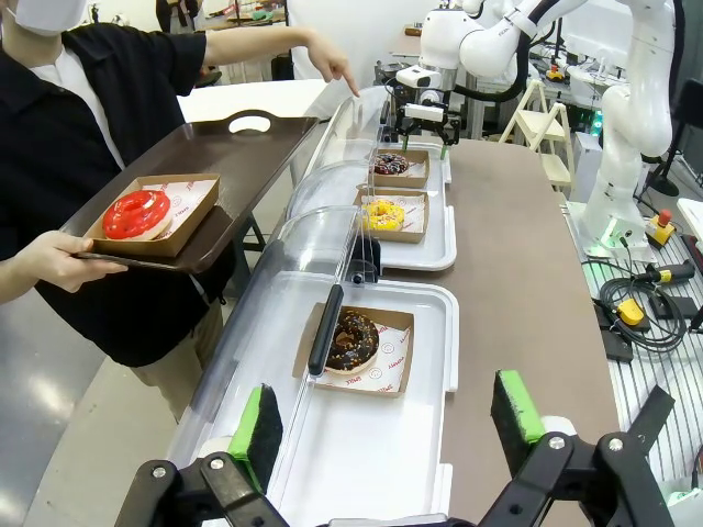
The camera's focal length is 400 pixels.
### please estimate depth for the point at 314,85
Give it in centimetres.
146.0 cm

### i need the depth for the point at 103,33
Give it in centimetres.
46.1 cm

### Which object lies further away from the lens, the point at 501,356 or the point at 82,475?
the point at 82,475

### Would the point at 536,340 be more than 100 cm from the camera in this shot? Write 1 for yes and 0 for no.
0

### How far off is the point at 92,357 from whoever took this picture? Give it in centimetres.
158.8 cm

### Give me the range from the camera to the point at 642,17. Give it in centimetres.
49.8 cm

